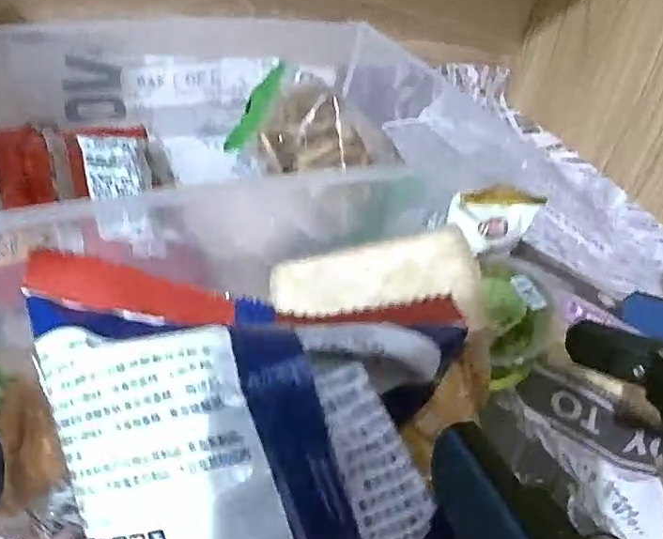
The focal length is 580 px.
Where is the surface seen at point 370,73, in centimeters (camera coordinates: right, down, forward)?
(2.7, -12.1, 34.5)

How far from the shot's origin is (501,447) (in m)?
0.217

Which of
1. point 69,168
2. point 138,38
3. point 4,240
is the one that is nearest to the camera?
point 4,240

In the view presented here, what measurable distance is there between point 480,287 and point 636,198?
310 mm

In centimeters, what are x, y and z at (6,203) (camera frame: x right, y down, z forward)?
(-13.1, -2.8, 20.7)

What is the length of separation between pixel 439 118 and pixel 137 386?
25.7cm

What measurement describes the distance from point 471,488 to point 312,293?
0.393 feet

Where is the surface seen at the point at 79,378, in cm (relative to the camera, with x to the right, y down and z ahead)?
(-4.2, 1.9, 8.9)

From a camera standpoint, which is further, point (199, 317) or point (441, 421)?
point (441, 421)

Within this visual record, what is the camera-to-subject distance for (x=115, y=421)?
0.086m

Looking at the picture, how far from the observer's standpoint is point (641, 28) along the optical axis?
379mm

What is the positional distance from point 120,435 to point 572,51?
491mm

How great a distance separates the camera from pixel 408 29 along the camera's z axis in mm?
458

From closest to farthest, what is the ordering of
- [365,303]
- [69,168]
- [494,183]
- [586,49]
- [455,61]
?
[365,303]
[69,168]
[494,183]
[586,49]
[455,61]

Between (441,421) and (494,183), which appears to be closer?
(441,421)

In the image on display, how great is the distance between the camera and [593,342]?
21.2 centimetres

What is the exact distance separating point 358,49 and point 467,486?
0.310 metres

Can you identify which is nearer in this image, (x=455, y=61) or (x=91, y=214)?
(x=91, y=214)

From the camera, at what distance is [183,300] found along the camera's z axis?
0.107 metres

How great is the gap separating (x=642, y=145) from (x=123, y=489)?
0.443 m

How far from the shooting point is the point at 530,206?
0.238 m

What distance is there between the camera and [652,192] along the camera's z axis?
1.312ft

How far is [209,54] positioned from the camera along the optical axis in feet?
1.040
